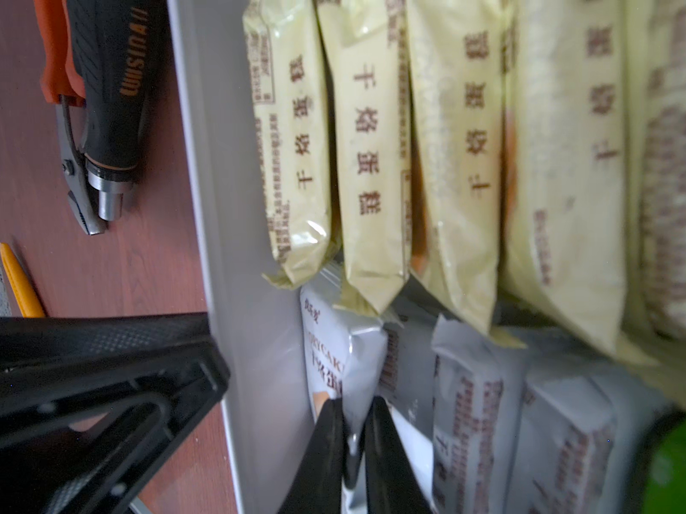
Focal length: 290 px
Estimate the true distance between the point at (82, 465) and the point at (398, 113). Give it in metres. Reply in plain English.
A straight line from the point at (82, 465) to the point at (398, 113) would be 0.125 metres long.
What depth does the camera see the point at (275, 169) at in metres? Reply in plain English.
The photo places the point at (275, 169) at a depth of 0.075 metres.
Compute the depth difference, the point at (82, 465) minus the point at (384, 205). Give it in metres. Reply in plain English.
The point at (82, 465) is farther from the camera than the point at (384, 205) by 0.025 metres.
